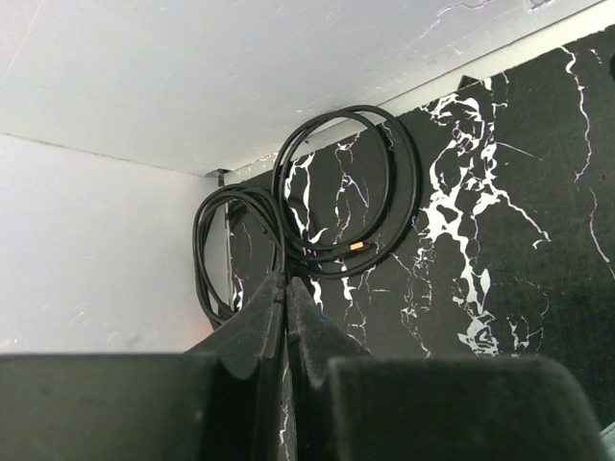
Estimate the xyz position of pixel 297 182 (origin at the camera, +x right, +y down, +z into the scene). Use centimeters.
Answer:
(-1.0, -4.6, 40.6)

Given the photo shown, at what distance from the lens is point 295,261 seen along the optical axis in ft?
1.287

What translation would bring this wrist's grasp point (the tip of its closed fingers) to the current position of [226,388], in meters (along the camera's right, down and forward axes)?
(0.000, -0.004, -0.109)

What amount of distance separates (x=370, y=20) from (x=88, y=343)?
0.369 metres

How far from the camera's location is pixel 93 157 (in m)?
0.422

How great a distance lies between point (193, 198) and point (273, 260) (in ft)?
0.545

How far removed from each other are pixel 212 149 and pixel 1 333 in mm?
259

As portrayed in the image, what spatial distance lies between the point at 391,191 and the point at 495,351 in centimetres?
14.0

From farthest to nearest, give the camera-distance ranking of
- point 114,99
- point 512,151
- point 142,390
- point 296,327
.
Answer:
1. point 114,99
2. point 512,151
3. point 296,327
4. point 142,390

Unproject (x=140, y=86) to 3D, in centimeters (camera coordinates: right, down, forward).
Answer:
(-13.2, -11.4, 32.3)

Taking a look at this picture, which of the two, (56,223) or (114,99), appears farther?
(56,223)

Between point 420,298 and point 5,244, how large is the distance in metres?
0.350

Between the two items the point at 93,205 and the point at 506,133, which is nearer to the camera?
the point at 506,133

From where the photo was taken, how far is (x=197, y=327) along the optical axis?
484 millimetres

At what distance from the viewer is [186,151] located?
0.446m

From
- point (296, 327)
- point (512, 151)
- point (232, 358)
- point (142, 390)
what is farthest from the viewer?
point (512, 151)

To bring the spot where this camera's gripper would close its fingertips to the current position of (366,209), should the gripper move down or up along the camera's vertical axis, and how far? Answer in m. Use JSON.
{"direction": "up", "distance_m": 0.036}

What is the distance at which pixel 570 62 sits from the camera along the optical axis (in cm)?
26.4

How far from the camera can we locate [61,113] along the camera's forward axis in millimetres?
344

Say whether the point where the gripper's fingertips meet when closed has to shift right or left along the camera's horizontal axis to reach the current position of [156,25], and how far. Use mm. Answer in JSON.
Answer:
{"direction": "left", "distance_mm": 90}

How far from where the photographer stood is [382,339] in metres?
0.329

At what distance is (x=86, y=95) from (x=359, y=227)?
247 millimetres

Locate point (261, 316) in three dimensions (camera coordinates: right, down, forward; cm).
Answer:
(-1.1, 2.1, 10.2)

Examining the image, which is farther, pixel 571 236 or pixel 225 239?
pixel 225 239

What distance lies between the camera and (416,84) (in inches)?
13.46

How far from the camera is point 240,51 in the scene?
0.297 meters

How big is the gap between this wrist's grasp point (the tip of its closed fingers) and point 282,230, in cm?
24.3
